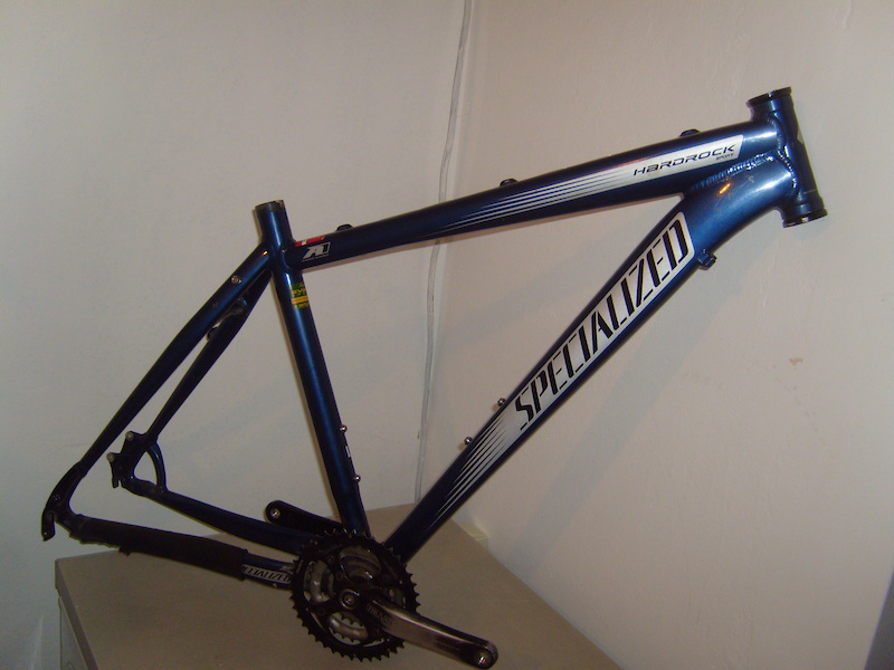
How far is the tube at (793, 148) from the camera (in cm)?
90.5
